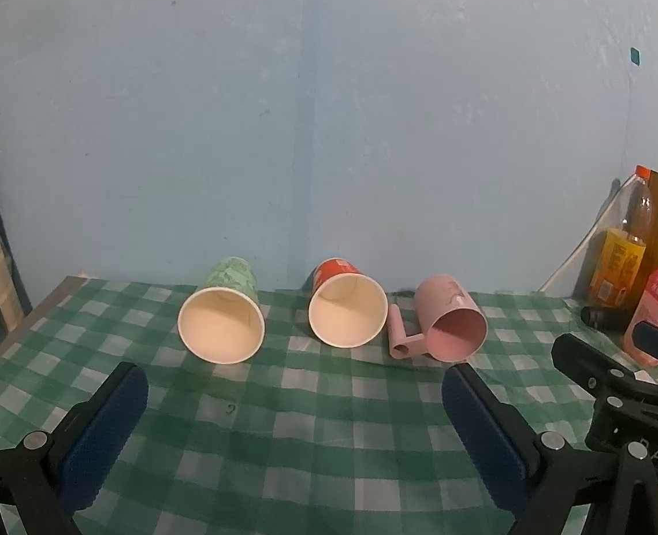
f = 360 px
Estimate the distance from the camera to pixel 426,163. In cm, please. Just the number.
44.2

From this vantage point, how far off is pixel 424,326? In cm, please. Just the number.
38.7

Which of pixel 433,134 and pixel 110,414 is the camera farther from?
pixel 433,134

What's the camera depth reading for pixel 574,241? In cm, please. Just the number.
51.7

